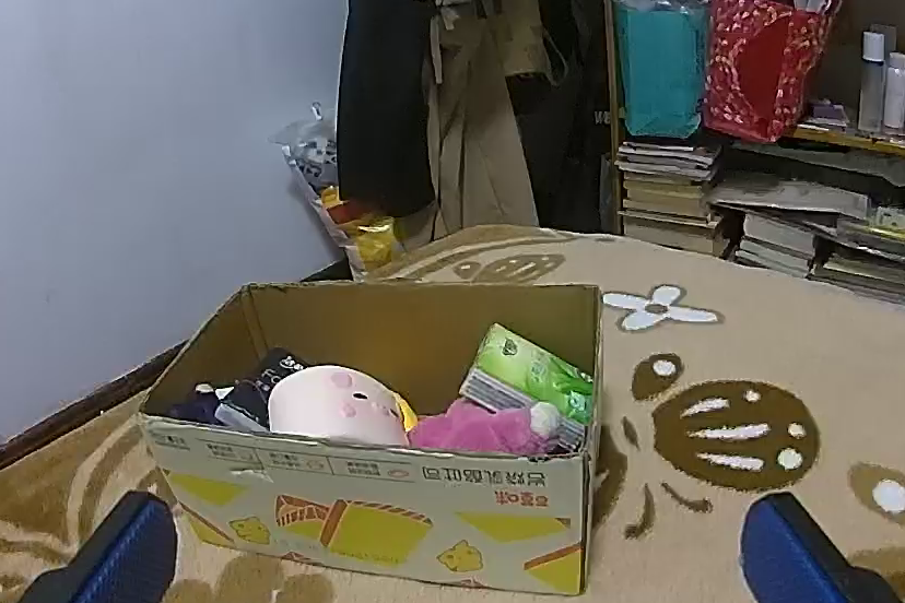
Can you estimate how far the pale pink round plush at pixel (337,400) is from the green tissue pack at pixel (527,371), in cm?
That's roughly 11.0 centimetres.
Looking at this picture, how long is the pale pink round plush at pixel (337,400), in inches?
2.7 inches, roughly.
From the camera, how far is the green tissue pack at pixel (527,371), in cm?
Roughly 38.1 centimetres.
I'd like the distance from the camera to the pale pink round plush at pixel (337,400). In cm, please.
Its depth is about 34.0 centimetres.
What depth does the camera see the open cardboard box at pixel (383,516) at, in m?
0.333 metres from the camera.
